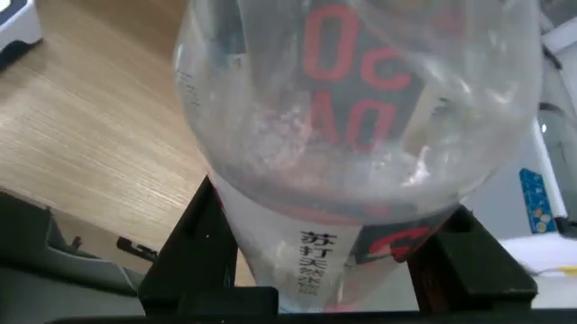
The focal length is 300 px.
From the camera's point of view, which is nearer: the spot at pixel column 160, row 112 or the spot at pixel column 108, row 298?
[A] the spot at pixel column 108, row 298
[B] the spot at pixel column 160, row 112
Answer:
B
From the camera's point of view, which is nearer: the spot at pixel column 144, row 90 or the spot at pixel column 61, row 208?
[A] the spot at pixel column 61, row 208
[B] the spot at pixel column 144, row 90
Answer:
A
Seen from the camera, which is farther off, the spot at pixel column 51, row 121 or the spot at pixel column 13, row 251?
[A] the spot at pixel column 51, row 121
[B] the spot at pixel column 13, row 251
Answer:
B
